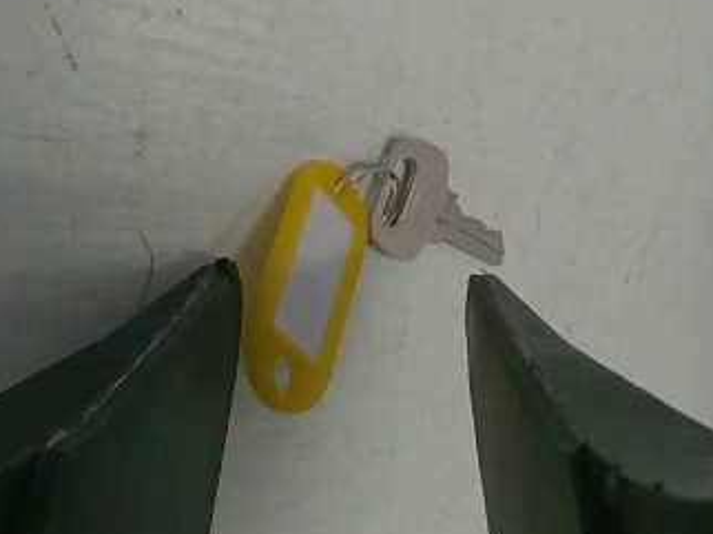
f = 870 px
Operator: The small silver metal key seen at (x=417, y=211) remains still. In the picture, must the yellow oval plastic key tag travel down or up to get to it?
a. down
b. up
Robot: b
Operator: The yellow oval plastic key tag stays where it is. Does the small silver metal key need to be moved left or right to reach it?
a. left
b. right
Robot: a
